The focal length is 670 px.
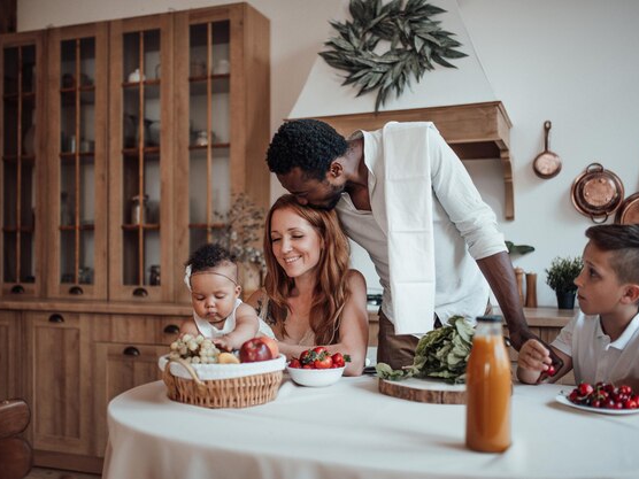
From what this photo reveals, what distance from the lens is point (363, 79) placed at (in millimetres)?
3158

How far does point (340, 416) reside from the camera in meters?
1.33

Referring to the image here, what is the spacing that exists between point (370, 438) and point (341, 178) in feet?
3.05

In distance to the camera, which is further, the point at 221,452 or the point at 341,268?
the point at 341,268

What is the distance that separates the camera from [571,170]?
3.30 metres

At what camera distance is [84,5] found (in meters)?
4.37

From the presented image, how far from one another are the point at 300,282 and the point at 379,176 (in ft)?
1.34

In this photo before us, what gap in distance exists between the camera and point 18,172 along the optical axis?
410 centimetres

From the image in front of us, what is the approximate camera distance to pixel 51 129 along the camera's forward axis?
3.98 m

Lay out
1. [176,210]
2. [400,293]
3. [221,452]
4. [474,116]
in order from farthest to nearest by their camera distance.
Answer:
1. [176,210]
2. [474,116]
3. [400,293]
4. [221,452]

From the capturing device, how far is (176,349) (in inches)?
57.7

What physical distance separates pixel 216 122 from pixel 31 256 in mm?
1473

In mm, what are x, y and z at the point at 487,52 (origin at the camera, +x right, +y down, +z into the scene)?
(860, -957, 3429)

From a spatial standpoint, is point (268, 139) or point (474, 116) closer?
point (474, 116)

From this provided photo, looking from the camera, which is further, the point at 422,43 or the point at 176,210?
the point at 176,210

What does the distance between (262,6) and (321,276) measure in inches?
94.7

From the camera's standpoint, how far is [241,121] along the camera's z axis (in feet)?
11.7

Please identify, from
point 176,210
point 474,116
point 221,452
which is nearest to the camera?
point 221,452

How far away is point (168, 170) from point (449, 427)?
9.09 feet

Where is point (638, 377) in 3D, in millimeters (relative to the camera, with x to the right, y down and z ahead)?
(751, 325, 1577)

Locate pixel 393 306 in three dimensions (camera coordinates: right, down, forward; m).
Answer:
(0.21, 0.19, 1.91)

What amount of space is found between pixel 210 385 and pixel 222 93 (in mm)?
2528

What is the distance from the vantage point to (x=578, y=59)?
329 cm
